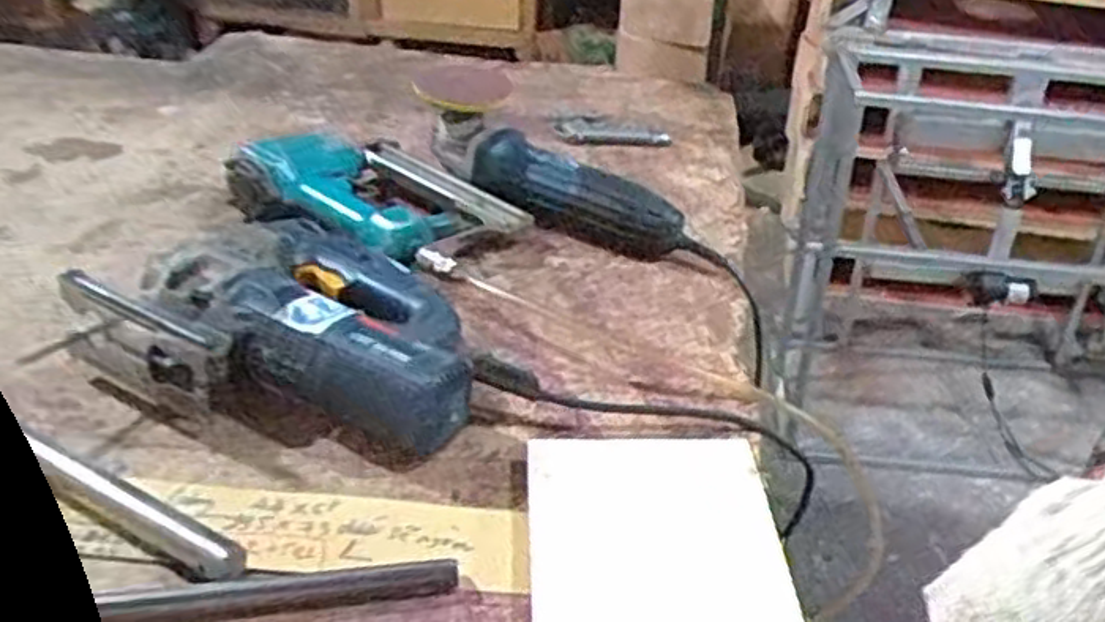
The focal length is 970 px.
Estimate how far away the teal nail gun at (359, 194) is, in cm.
84.9
